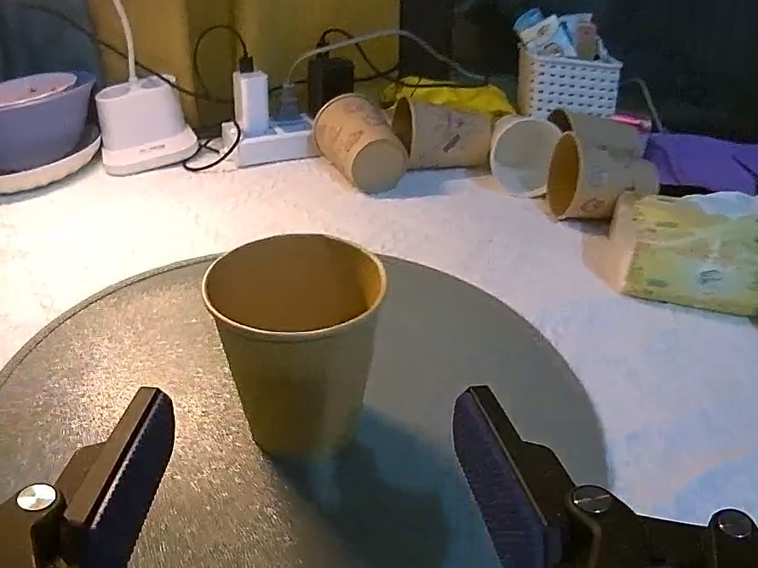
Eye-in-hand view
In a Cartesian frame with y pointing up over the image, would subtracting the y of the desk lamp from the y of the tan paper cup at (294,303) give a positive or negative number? negative
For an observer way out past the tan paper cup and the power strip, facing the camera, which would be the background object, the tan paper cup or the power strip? the tan paper cup
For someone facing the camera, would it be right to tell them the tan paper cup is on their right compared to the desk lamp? no
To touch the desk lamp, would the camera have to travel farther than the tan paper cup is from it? yes
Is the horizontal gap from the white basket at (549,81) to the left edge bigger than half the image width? yes
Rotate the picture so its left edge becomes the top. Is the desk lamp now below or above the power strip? above
